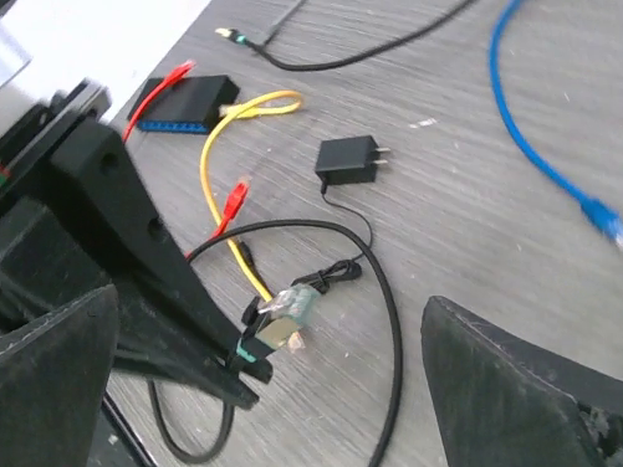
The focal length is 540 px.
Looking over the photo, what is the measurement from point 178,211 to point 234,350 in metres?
0.393

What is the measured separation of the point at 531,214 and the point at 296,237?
0.637 ft

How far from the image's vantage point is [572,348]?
0.346m

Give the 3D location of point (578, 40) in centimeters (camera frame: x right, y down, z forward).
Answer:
(21.6, -15.7, 45.1)

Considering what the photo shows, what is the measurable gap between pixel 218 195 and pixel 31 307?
40.2cm

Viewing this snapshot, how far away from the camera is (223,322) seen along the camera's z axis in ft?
0.680

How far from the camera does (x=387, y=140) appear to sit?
492 mm

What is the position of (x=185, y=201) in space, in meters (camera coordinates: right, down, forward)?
(-0.138, -0.035, 0.579)

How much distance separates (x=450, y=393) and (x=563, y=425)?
0.048 meters

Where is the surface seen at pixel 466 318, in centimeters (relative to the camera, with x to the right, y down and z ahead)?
(3.3, 1.8, 11.8)

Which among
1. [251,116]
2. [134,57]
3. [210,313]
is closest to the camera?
[210,313]

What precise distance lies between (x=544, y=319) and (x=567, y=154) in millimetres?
129

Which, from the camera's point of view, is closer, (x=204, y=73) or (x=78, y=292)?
(x=78, y=292)

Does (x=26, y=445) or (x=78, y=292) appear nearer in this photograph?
(x=26, y=445)

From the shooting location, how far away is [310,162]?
20.61 inches

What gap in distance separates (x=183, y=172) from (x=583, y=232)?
0.407m

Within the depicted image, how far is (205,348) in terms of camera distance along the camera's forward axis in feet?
0.682

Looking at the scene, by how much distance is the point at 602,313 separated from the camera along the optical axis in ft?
1.142

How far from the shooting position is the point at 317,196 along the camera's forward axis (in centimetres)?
49.8

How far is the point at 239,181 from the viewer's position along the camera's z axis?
555mm

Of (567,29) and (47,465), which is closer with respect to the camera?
(47,465)

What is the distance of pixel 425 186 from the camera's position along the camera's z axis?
45.1 centimetres

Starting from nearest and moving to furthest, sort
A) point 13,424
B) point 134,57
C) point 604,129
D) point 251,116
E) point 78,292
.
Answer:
1. point 13,424
2. point 78,292
3. point 604,129
4. point 251,116
5. point 134,57
